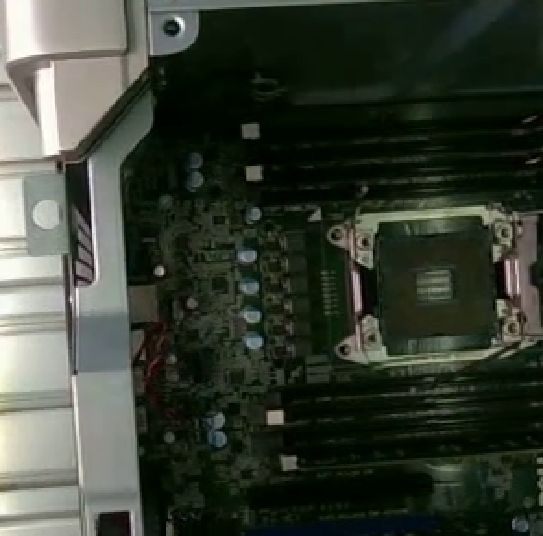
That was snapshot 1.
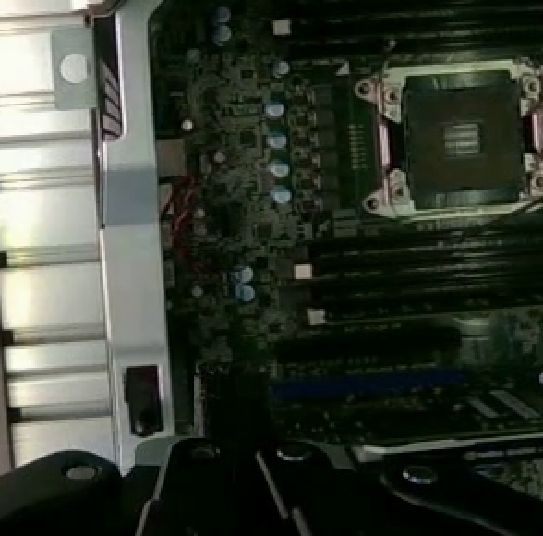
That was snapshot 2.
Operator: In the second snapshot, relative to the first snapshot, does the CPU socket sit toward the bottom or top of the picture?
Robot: top
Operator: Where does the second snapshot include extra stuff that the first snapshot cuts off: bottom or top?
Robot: bottom
